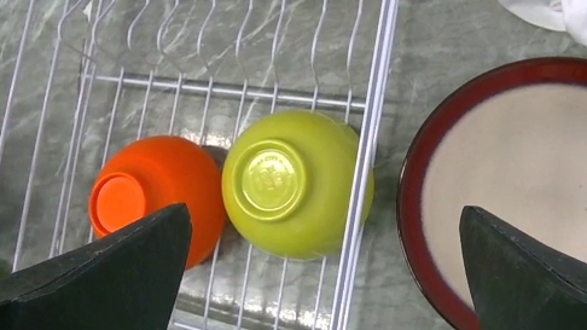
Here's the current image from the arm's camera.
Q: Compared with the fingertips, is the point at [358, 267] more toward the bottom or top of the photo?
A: bottom
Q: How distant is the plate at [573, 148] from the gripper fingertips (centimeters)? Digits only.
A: 23.8
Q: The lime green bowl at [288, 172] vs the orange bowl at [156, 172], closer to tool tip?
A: lime green bowl
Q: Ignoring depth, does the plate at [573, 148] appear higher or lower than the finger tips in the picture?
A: higher
